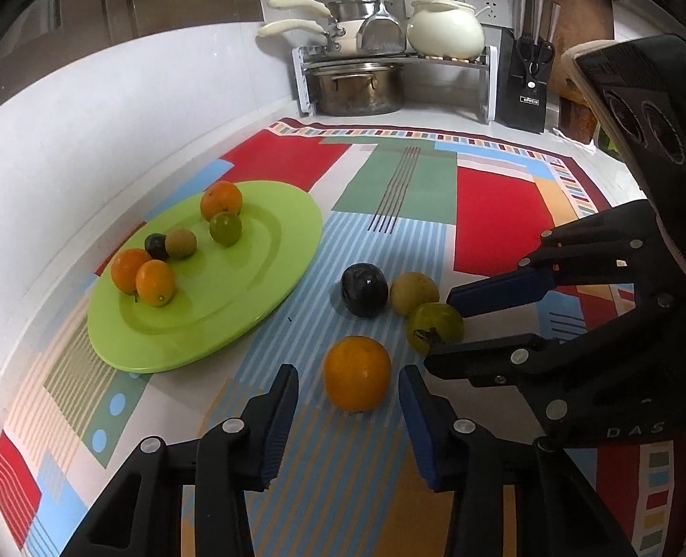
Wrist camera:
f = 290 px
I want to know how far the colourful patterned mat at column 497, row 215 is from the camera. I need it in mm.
230 mm
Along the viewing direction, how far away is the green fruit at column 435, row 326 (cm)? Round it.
13 cm
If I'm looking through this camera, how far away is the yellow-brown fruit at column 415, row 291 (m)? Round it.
0.15 m
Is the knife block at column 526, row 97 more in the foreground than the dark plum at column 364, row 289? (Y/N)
N
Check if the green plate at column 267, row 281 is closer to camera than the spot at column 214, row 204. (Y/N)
Y
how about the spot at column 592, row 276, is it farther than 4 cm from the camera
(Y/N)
Y
